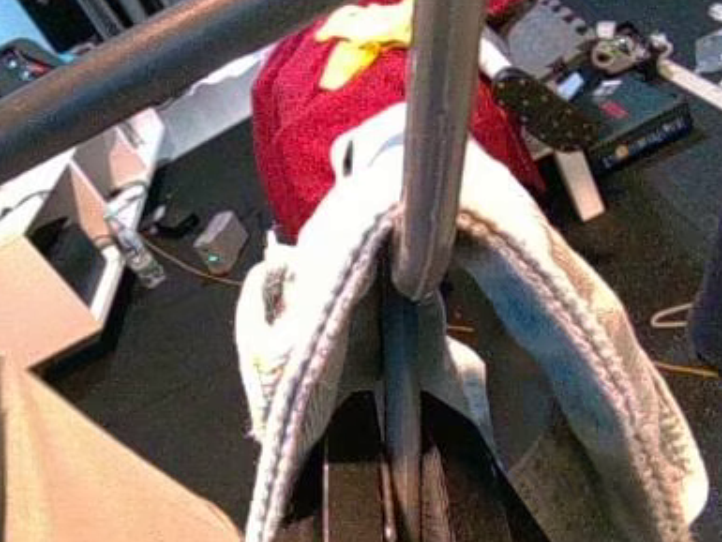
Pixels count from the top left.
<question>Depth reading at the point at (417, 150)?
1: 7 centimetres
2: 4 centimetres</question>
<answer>1</answer>
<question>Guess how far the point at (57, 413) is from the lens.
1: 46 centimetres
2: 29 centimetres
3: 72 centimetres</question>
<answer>1</answer>
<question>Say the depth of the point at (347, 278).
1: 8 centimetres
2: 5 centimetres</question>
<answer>1</answer>
